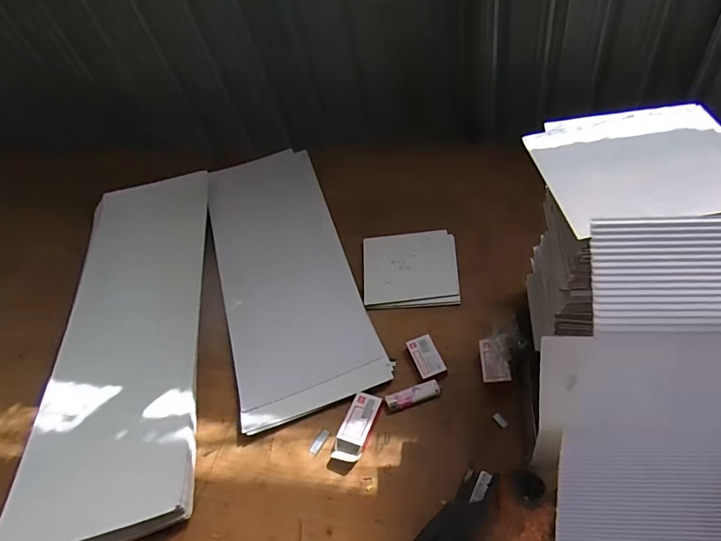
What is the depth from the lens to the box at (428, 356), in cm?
64.6
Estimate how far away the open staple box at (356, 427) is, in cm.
58.6
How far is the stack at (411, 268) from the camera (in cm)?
77.2
